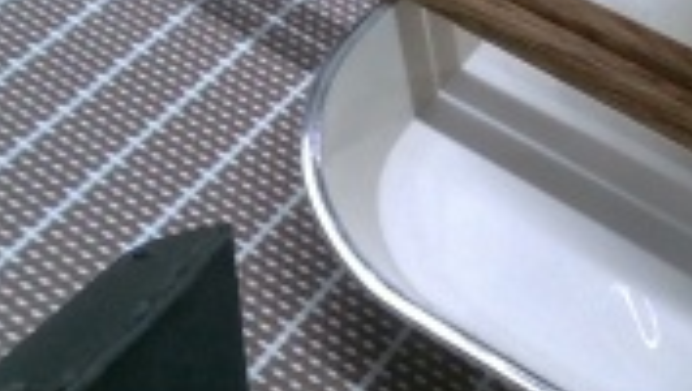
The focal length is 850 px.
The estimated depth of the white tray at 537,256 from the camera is 11.7 centimetres.
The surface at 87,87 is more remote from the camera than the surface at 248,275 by 2.0 centimetres.
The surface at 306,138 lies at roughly 10.9 centimetres from the camera.
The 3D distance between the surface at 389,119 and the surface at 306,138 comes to 2.0 centimetres.
